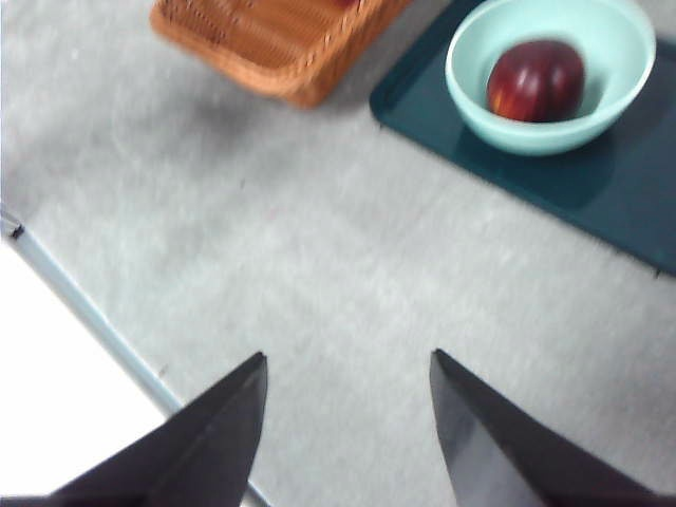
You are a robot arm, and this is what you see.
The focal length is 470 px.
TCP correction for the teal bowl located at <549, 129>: right 122mm, up 37mm
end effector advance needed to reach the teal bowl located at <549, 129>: 190mm
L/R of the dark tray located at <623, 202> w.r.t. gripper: right
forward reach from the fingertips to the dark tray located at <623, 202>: 191mm
